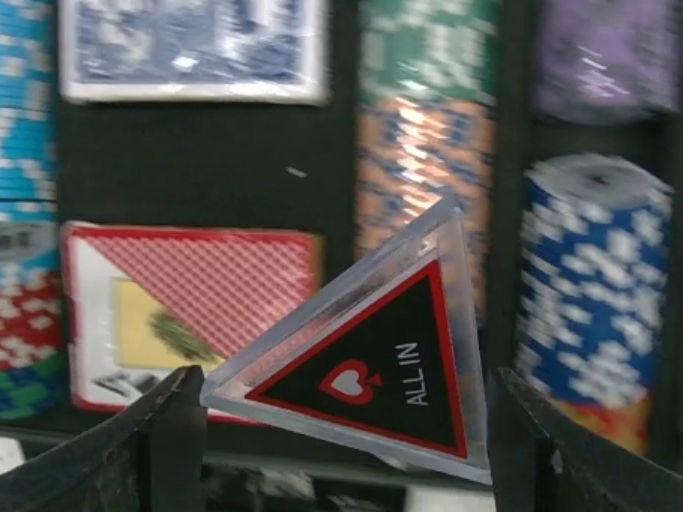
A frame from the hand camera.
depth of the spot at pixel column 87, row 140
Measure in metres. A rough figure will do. Somewhere near 0.24 metres.
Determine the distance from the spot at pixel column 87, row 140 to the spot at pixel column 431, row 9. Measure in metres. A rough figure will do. 0.13 metres
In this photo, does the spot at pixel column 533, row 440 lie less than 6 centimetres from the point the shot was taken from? no
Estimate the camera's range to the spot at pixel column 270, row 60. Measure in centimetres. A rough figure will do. 21 centimetres or so.
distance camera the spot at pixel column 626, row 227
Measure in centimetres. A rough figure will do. The camera is 18 centimetres from the spot at pixel column 626, row 227.
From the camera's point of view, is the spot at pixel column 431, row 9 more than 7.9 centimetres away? yes
